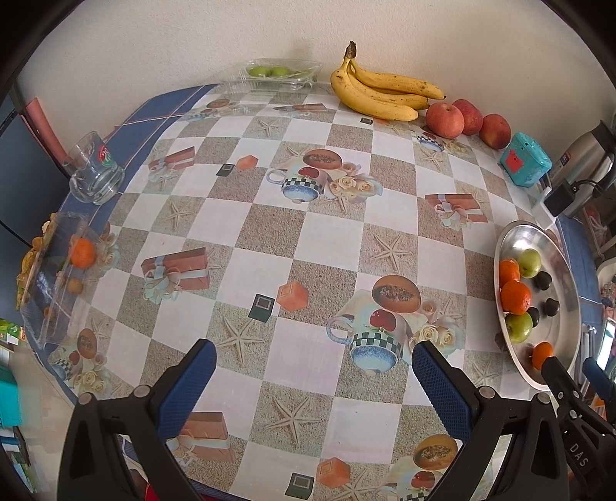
Tell me how far into the scene pixel (330, 407) sits, measured from the camera. In m, please. Digits only.
Answer:
0.184
please estimate depth for pixel (253, 75)
In m, please. Digits only.
Answer:
0.371
Tell me how far into the scene pixel (281, 263) sits, measured from the camera. In m, please. Digits only.
Answer:
0.235
